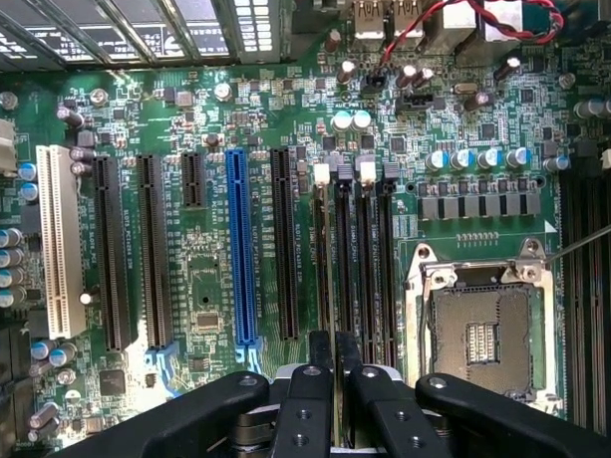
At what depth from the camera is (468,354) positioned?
0.196 meters

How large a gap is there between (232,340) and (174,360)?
3.0cm

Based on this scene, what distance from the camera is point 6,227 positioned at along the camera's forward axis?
0.183 meters

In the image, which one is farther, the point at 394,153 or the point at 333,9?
the point at 394,153

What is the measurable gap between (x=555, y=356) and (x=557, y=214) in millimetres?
73

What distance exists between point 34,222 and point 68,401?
0.088 meters

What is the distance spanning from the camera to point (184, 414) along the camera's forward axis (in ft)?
0.285

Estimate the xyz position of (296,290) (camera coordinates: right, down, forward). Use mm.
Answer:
(-4, 29, 188)

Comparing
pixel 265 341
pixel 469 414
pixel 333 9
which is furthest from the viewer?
pixel 265 341

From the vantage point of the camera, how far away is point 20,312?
0.183 m

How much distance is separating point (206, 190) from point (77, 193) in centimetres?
6.1

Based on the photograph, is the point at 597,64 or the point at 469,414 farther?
the point at 597,64

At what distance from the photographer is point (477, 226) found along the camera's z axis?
197 mm

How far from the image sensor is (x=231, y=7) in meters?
0.141

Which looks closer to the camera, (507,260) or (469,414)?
(469,414)

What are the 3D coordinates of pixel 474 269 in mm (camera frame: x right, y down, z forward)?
(85, 20, 196)

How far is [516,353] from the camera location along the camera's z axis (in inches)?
7.79

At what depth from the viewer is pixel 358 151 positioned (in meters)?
0.194

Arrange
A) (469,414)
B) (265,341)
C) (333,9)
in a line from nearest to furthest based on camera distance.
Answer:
(469,414)
(333,9)
(265,341)

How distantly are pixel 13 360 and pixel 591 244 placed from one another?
283 millimetres

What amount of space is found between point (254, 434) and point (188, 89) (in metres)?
0.156

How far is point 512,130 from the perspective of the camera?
7.79 inches

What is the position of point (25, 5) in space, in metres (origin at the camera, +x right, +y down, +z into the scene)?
(-0.097, -0.077, 0.134)
